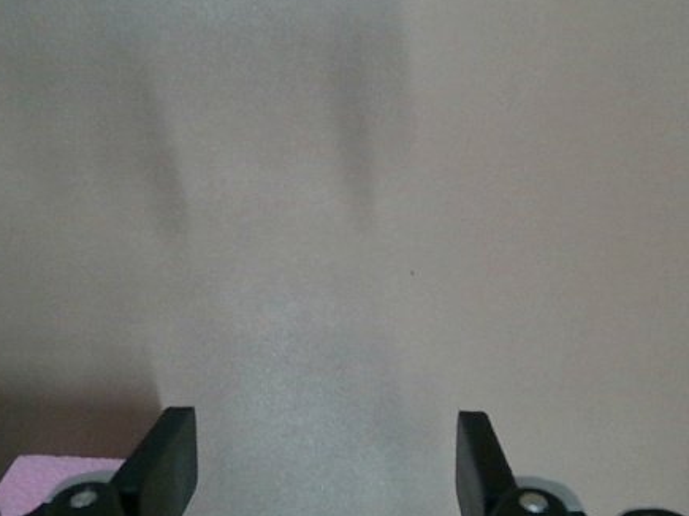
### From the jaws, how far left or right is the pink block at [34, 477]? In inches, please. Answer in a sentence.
The left/right displacement of the pink block at [34, 477] relative to the tool tip is 4.4 in to the left.

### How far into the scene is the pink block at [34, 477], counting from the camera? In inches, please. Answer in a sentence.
Along the camera's viewing axis, the pink block at [34, 477] is 8.8 in out.

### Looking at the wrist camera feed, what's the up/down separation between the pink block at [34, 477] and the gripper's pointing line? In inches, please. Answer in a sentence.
The TCP, moving up or down in the tool frame to center on the pink block at [34, 477], needs to go 1.4 in down.

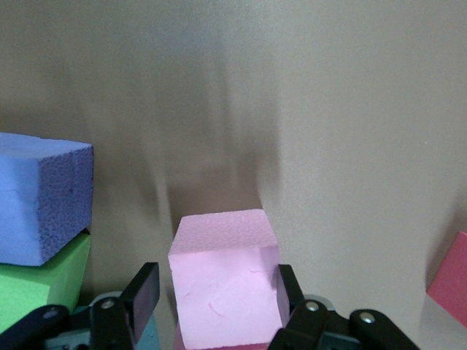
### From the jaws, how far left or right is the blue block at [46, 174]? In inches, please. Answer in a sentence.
The left/right displacement of the blue block at [46, 174] relative to the tool tip is 3.4 in to the left.

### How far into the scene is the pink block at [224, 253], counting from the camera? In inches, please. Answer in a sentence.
Along the camera's viewing axis, the pink block at [224, 253] is 5.9 in out.

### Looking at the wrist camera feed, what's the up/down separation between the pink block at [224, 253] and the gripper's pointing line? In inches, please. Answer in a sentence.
The TCP, moving up or down in the tool frame to center on the pink block at [224, 253], needs to go 0.9 in up.

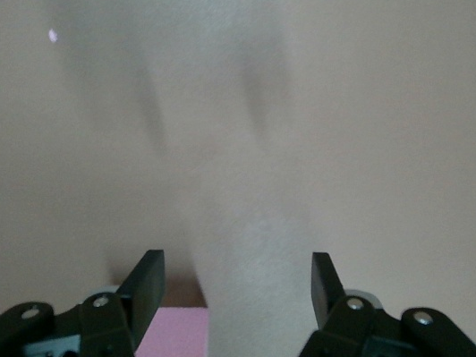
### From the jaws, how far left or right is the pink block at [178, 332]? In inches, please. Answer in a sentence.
The left/right displacement of the pink block at [178, 332] relative to the tool tip is 1.8 in to the left.

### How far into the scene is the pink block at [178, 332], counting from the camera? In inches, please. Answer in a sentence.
Along the camera's viewing axis, the pink block at [178, 332] is 9.4 in out.

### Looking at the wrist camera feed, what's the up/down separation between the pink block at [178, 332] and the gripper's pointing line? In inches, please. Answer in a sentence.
The TCP, moving up or down in the tool frame to center on the pink block at [178, 332], needs to go 2.9 in down.

